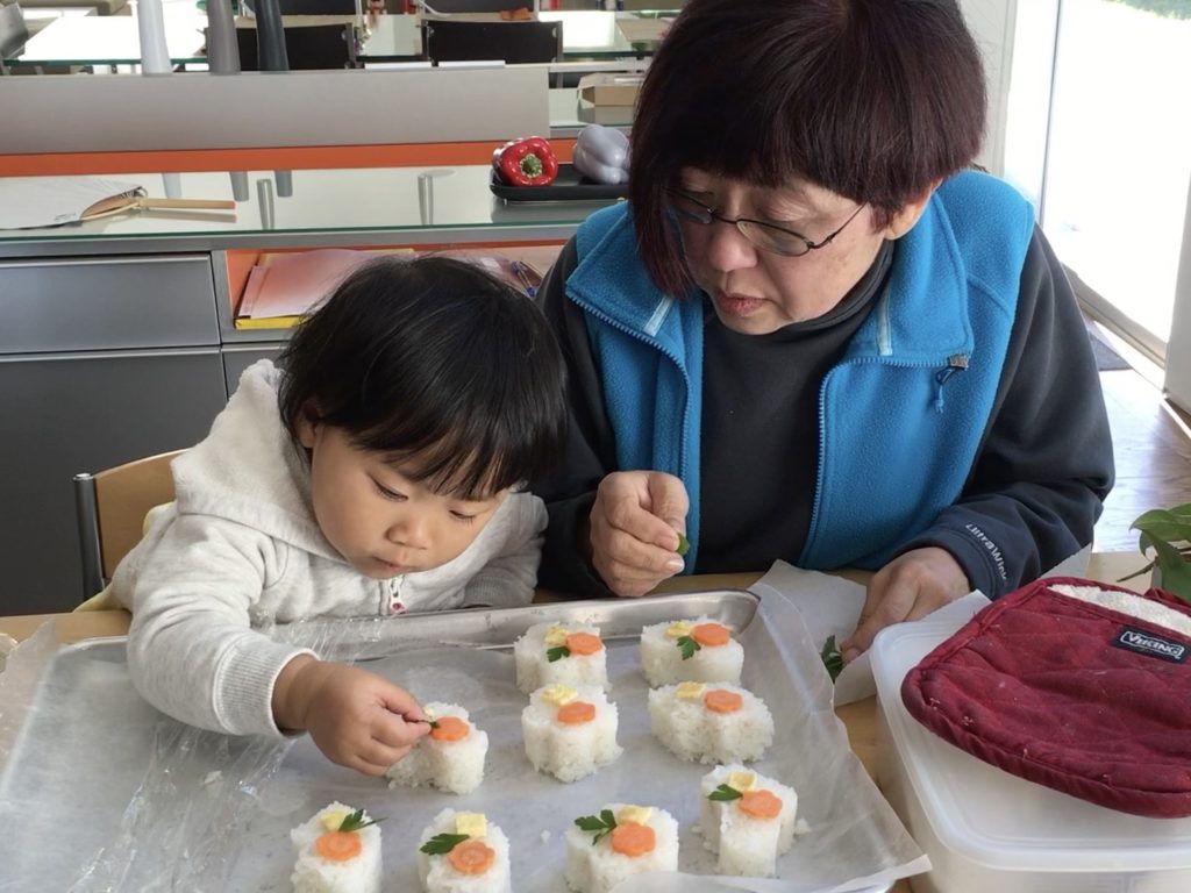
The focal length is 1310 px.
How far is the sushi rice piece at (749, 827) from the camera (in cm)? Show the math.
Opposite edges: (741, 765), (742, 877)
Physical size ~ 8.0 cm
Size in pixels = sqrt((742 - 741)**2 + (877 - 765)**2) = 112 px
Distance = focal length * physical size / size in pixels = 1310 * 8.0 / 112 = 93.6 cm
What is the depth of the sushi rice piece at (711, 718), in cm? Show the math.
Opposite edges: (650, 723), (774, 723)
Physical size ~ 10.1 cm
Size in pixels = 774 - 650 = 124 px
Distance = focal length * physical size / size in pixels = 1310 * 10.1 / 124 = 106.7 cm
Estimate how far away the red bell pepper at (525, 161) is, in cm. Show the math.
Opposite edges: (491, 162), (557, 161)
Physical size ~ 12.8 cm
Size in pixels = sqrt((557 - 491)**2 + (162 - 161)**2) = 66 px
Distance = focal length * physical size / size in pixels = 1310 * 12.8 / 66 = 254.1 cm
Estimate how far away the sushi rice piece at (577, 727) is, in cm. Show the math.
Opposite edges: (522, 729), (618, 729)
Physical size ~ 7.7 cm
Size in pixels = 618 - 522 = 96 px
Distance = focal length * physical size / size in pixels = 1310 * 7.7 / 96 = 105.1 cm
